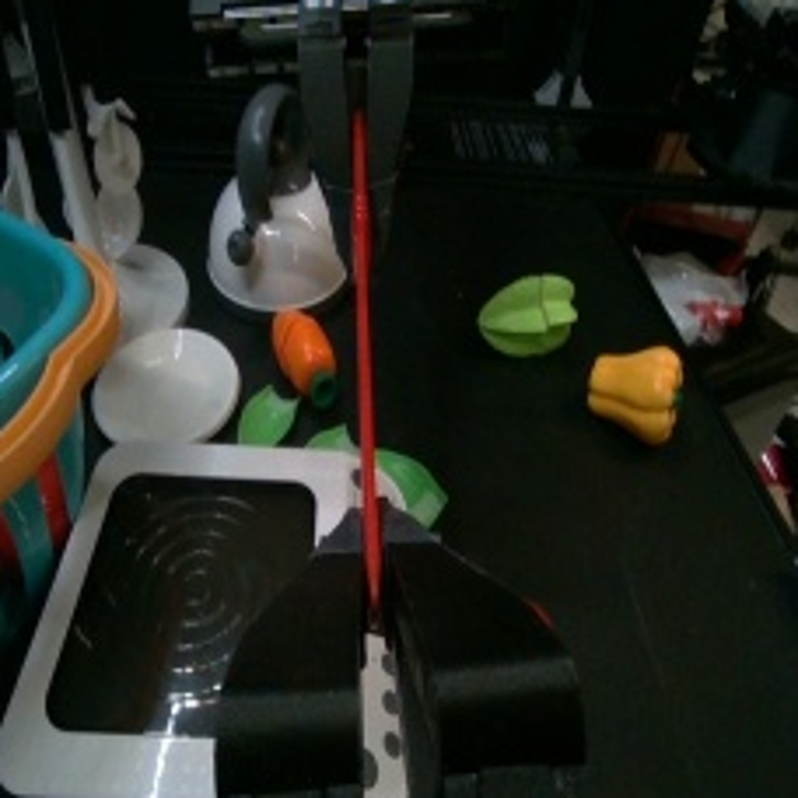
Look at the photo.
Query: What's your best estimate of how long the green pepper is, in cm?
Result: 7.4 cm
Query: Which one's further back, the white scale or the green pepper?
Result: the green pepper
